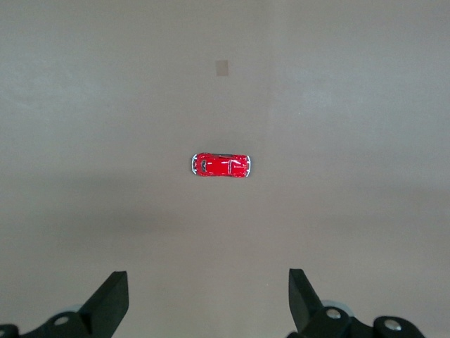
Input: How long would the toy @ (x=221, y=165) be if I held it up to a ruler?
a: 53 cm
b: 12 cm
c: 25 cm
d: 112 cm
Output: b
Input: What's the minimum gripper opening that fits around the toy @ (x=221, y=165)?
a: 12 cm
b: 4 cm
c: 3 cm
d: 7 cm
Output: b
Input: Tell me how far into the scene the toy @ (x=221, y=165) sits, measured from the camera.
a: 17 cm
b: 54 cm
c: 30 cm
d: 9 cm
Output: b
